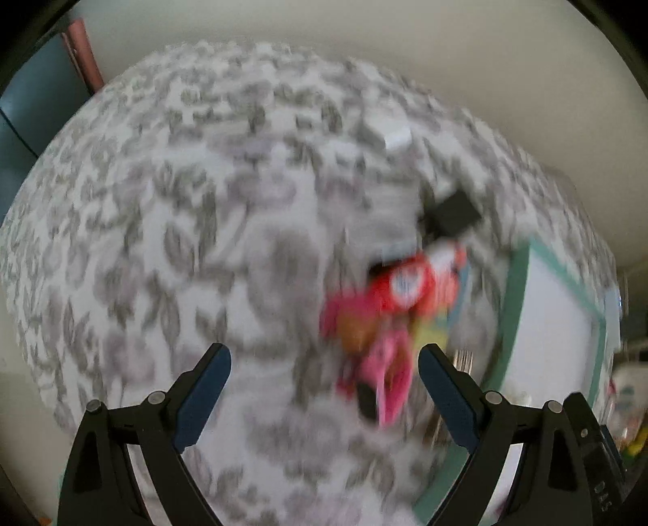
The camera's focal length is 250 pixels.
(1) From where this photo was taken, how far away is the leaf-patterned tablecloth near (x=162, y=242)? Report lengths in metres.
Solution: 0.188 metres
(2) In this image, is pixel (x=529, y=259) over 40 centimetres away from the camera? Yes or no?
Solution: no
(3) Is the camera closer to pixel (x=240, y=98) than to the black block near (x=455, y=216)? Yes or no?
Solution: no
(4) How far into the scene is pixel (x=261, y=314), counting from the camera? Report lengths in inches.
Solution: 7.1 inches
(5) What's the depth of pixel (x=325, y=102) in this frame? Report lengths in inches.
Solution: 9.9 inches
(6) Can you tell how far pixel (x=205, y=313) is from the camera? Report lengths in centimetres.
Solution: 17.6 centimetres
